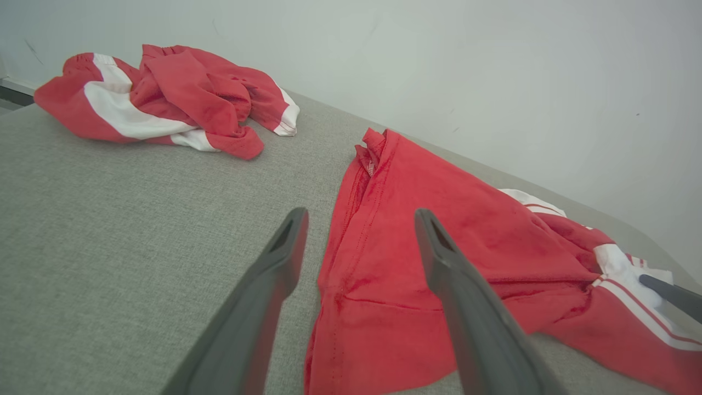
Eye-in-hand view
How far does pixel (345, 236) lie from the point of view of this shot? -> It's roughly 21.3cm from the lens.
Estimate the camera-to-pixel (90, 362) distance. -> It's about 12.3cm away.
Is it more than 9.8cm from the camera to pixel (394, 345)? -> Yes.
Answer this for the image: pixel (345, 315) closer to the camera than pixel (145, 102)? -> Yes.
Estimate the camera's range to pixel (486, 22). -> Estimated at 51.8cm.
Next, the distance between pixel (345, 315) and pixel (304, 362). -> About 3.6cm.
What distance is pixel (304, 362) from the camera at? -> Depth: 15.3cm.
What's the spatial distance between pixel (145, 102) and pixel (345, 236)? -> 20.7cm or so.
